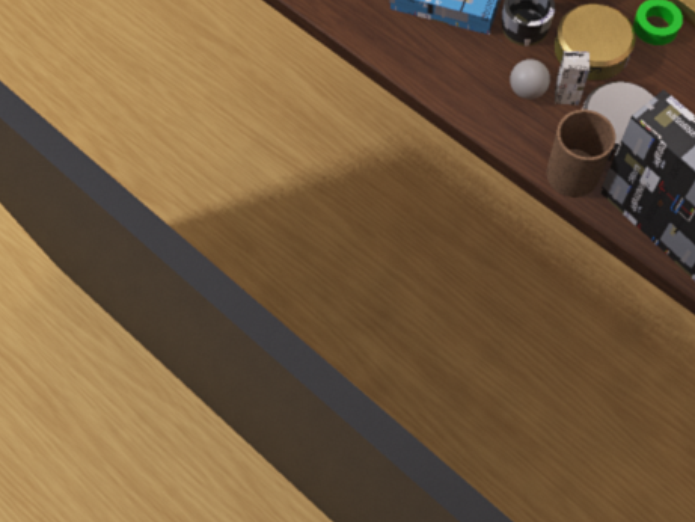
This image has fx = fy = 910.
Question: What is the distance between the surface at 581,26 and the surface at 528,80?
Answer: 3.8in.

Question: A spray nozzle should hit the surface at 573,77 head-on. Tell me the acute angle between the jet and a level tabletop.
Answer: 0°.

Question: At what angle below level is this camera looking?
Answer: 67°.

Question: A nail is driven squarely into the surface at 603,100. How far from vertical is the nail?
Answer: 0°.

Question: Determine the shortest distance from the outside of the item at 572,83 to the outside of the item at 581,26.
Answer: 0.4in.

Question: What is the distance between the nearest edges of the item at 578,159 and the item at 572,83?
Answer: 2.3in.

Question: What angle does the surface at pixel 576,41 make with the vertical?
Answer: 89°.

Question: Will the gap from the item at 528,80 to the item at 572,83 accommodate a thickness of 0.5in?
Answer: No.

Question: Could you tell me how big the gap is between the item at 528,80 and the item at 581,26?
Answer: 1.1in.

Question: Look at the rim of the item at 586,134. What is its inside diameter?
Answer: 2.0in.

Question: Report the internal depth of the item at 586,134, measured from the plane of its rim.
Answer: 2.9in.

